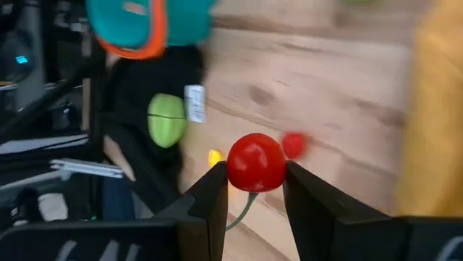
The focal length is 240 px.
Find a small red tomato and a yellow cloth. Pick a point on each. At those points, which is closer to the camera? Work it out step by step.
Small red tomato: at (256, 162), depth ≈ 9.2 cm
Yellow cloth: at (430, 191), depth ≈ 14.8 cm
Depths: 9.2 < 14.8
Closer to the camera: small red tomato
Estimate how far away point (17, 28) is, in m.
0.765
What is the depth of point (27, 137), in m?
0.505
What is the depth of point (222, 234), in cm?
8.5
